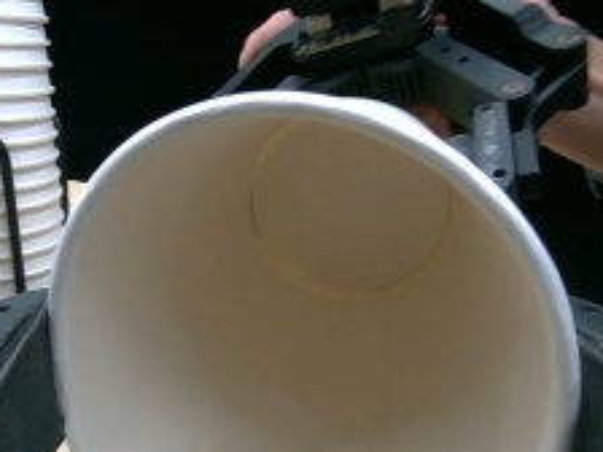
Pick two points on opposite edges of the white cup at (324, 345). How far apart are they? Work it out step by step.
Real size ≈ 7.3 cm
Opposite edges: (55, 345), (574, 345)
Size in pixels = 574 - 55 = 519 px
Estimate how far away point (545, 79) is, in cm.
16.0
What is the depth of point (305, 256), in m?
0.164
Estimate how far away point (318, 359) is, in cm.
14.5
